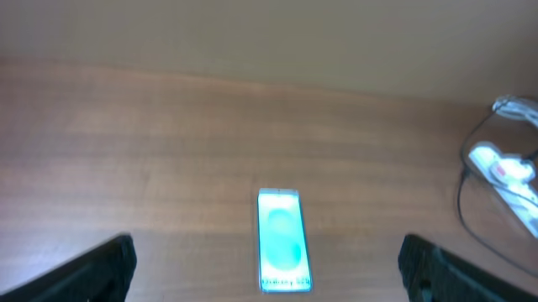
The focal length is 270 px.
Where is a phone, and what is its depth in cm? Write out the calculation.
Pixel: (284, 263)
Opposite edges: (259, 241), (305, 239)
Size in pixels = √((305 - 259)² + (241 - 239)²) = 46 px
True size ≈ 6.8 cm
Distance from the camera = focal length × true size / size in pixels = 270 × 6.8 / 46 = 39.9 cm
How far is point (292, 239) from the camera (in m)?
0.40
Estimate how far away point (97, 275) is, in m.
0.07
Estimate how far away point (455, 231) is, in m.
0.47
